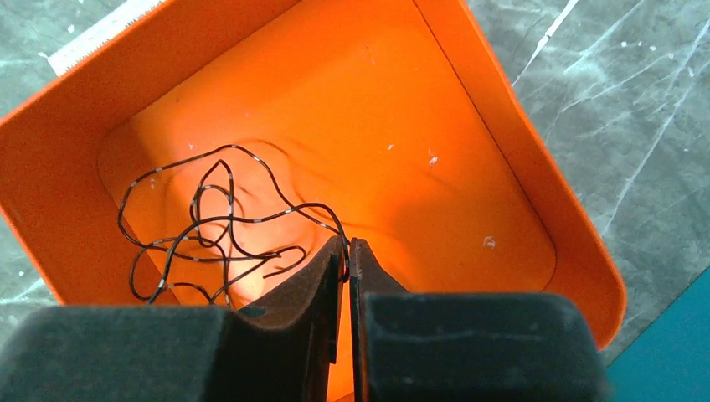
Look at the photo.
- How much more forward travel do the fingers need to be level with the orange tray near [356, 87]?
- about 0.073m
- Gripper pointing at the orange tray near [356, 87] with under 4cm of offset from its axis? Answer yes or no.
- yes
